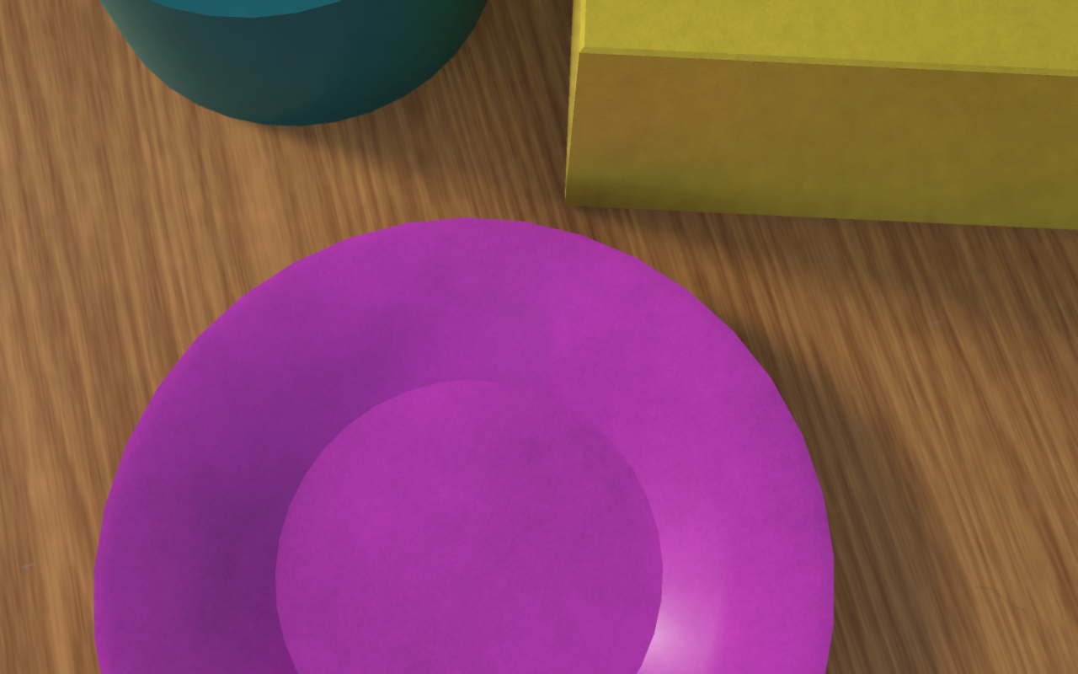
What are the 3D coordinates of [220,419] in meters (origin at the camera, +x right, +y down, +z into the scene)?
(-0.066, 0.017, 0.234)

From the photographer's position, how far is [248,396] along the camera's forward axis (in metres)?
0.24

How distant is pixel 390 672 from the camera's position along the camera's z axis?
0.757 ft

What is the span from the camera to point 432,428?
0.801 feet

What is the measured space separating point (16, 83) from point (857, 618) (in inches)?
9.02

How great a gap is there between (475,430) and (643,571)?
0.153ft

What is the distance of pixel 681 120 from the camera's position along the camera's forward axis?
0.22m

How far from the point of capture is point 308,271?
23.7 cm

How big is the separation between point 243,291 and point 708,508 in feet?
0.38

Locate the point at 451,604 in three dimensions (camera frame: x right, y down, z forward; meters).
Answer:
(-0.018, 0.056, 0.234)

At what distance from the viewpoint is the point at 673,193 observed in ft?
0.83

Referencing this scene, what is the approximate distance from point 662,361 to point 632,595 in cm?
5.0

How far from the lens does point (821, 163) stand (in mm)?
233

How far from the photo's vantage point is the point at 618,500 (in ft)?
0.79

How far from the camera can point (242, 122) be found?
267 mm

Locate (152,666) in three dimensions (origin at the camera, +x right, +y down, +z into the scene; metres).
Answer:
(-0.075, 0.064, 0.218)

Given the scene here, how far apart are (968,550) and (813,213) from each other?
8.2cm

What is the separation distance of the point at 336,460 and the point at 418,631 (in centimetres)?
4.0
